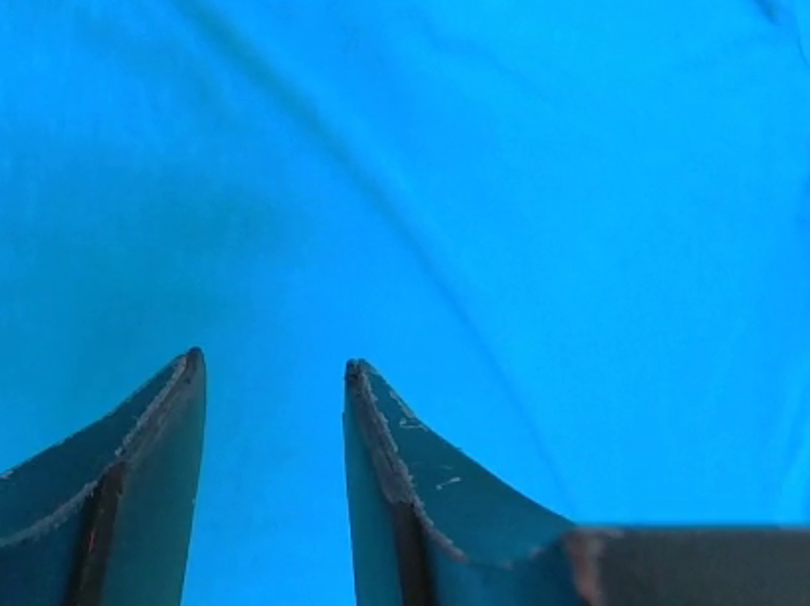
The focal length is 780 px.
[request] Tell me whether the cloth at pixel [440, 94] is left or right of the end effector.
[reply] Right
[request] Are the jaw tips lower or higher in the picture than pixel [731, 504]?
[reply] Higher
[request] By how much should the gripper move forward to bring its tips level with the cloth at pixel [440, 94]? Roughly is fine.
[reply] 17cm
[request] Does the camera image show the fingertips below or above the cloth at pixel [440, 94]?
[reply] Below
